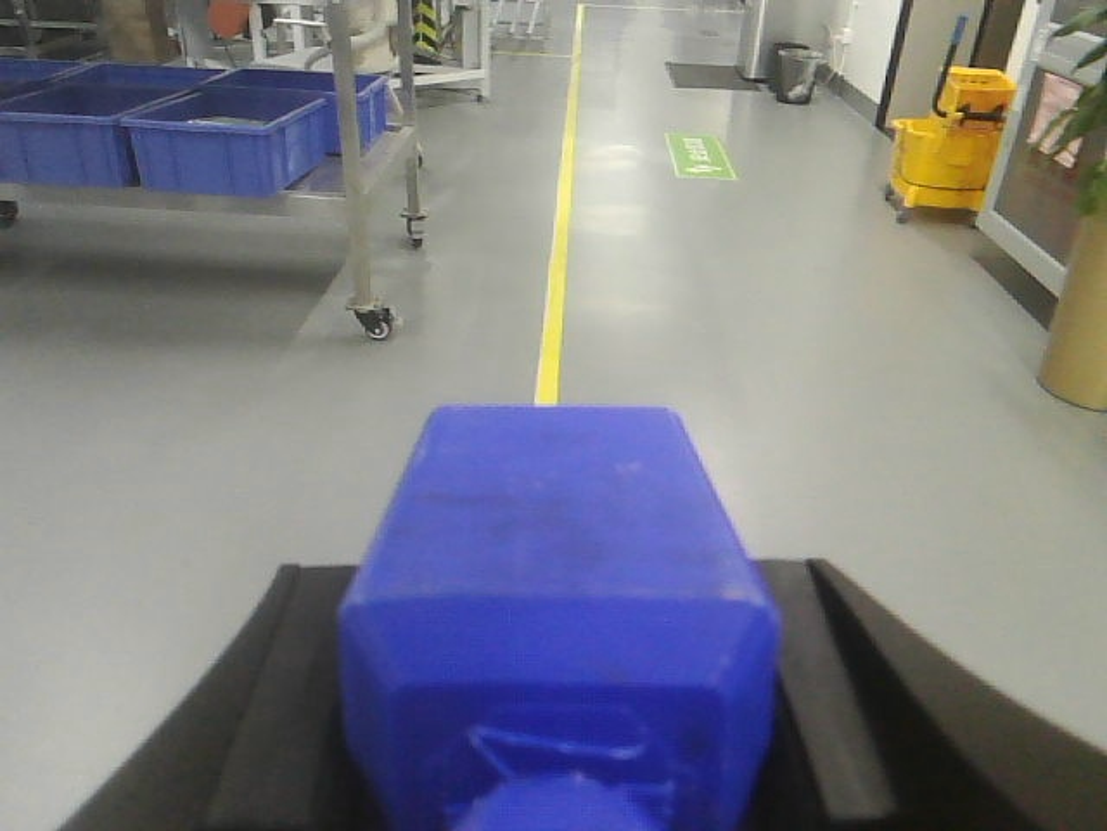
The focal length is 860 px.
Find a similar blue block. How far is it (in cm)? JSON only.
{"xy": [554, 492], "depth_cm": 9.8}
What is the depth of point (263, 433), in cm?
188.6
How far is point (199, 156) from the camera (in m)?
1.99
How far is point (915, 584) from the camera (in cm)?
153.9
